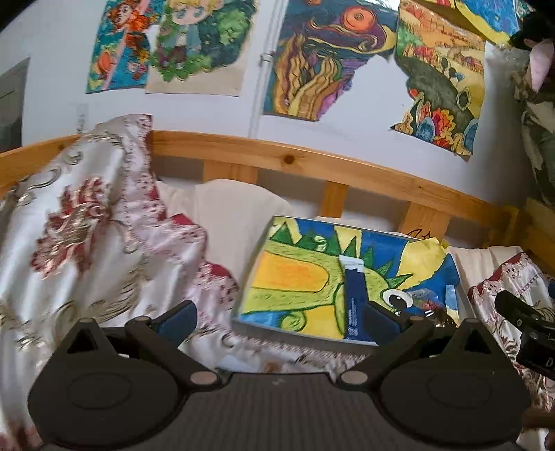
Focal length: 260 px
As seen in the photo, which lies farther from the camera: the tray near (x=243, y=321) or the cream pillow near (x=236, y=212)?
The cream pillow.

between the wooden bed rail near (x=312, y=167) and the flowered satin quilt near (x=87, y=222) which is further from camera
The wooden bed rail.

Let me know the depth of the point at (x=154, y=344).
Approx. 3 inches.

